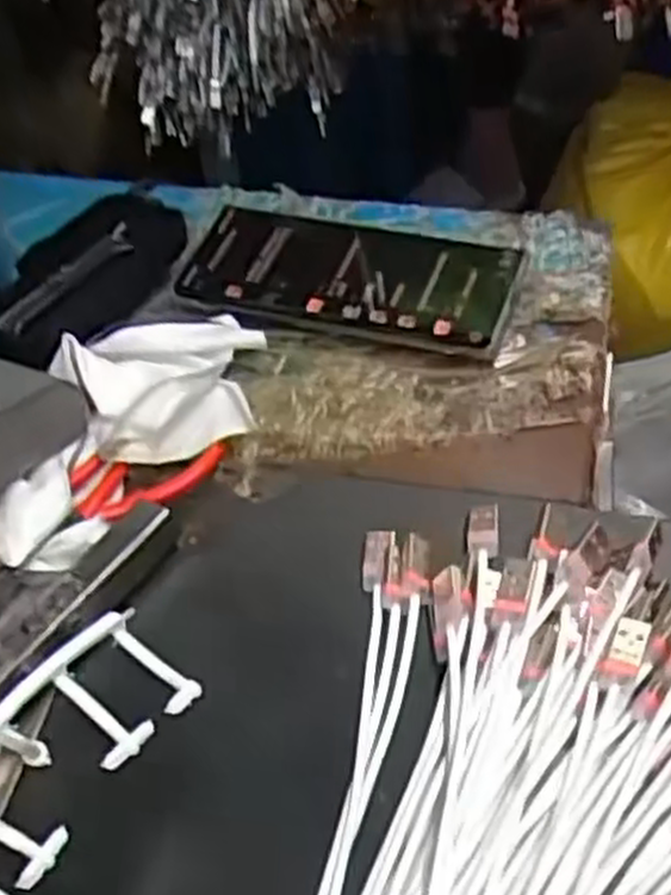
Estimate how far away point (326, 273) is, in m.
0.452
